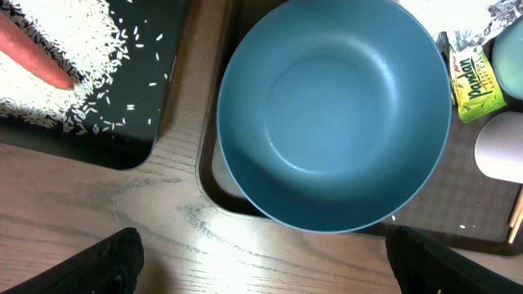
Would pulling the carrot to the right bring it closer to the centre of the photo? yes
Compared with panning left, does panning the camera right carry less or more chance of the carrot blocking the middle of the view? less
